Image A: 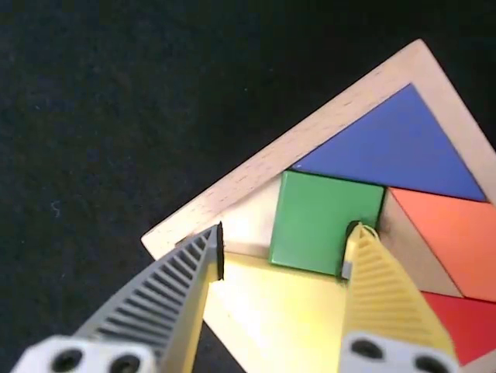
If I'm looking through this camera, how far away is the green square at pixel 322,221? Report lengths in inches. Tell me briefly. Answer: The camera is 5 inches from the green square at pixel 322,221.
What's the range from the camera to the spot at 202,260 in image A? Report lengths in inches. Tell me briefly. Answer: 4 inches from the camera.
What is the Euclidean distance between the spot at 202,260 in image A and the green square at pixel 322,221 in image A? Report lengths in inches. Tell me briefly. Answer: I'd say 2 inches.
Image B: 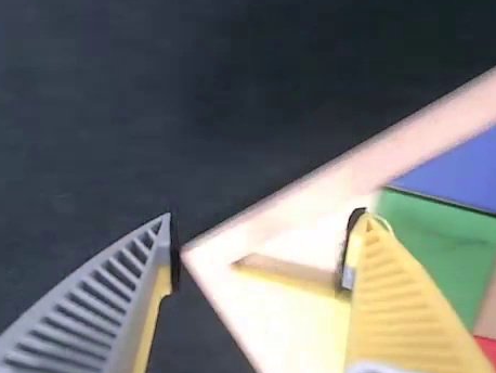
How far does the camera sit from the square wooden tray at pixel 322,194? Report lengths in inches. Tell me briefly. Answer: Looks like 6 inches.
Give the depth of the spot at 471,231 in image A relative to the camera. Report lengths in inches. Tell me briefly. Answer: It's 5 inches away.
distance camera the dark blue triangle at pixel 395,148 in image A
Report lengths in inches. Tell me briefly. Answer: The camera is 5 inches from the dark blue triangle at pixel 395,148 in image A.
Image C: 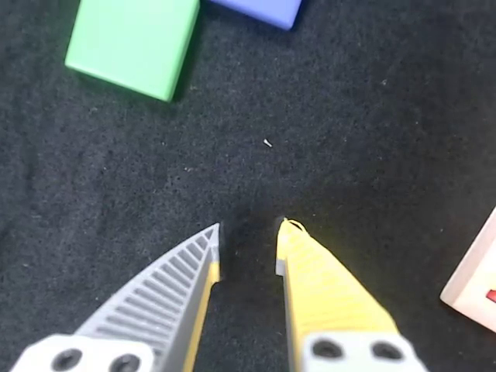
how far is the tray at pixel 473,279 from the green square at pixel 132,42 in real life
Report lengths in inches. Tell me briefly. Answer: About 6 inches, straight-line.
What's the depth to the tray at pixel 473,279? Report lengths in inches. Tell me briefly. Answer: The depth is 5 inches.
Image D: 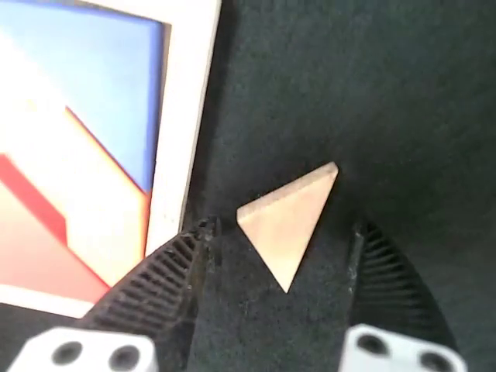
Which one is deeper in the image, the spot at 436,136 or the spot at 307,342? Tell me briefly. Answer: The spot at 307,342 is farther.
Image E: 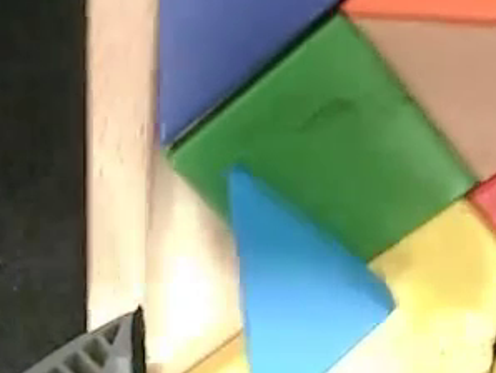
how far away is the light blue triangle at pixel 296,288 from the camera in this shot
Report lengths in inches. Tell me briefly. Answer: The light blue triangle at pixel 296,288 sits about 5 inches away.
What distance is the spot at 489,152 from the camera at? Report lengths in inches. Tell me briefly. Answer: About 5 inches.
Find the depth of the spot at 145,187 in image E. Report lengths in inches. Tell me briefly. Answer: Looks like 5 inches.
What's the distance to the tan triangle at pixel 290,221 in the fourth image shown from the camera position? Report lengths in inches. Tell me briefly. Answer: Approximately 5 inches.
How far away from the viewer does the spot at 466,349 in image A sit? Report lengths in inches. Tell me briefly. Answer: Maybe 5 inches.
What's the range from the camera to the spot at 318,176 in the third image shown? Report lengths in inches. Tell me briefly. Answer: Roughly 5 inches.
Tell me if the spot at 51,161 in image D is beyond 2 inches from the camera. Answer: Yes.
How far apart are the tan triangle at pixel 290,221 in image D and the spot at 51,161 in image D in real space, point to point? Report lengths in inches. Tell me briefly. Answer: It's about 3 inches.
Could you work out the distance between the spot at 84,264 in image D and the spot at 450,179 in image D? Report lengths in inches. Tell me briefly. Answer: They're about 5 inches apart.
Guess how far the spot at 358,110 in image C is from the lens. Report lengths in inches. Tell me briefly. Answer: The depth is 5 inches.
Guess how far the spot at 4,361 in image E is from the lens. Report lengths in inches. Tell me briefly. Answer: Looks like 5 inches.
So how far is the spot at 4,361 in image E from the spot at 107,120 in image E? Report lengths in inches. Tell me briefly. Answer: It's about 2 inches.
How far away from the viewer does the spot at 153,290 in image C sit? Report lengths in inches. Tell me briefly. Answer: Looks like 4 inches.
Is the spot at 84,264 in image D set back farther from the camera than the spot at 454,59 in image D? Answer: Yes.
